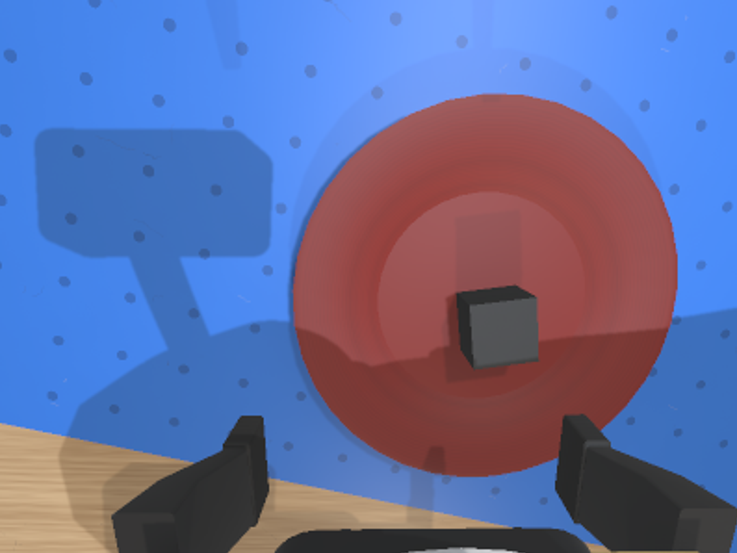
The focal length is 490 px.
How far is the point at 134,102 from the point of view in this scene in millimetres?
237

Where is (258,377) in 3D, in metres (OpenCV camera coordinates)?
(-0.058, 0.056, 0.259)

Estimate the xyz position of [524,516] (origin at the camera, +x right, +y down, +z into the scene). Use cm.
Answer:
(9.6, 14.8, 27.6)

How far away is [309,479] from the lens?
0.27 m

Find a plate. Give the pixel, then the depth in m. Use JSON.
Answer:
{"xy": [470, 232], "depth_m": 0.245}

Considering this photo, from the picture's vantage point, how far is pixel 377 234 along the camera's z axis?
0.24 meters

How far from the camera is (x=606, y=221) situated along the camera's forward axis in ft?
0.78

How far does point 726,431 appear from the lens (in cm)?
27.0

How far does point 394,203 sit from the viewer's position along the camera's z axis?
237 mm

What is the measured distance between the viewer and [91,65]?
0.23 m

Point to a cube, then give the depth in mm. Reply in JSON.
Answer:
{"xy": [498, 327], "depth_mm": 220}

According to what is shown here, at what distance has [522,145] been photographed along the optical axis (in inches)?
9.11
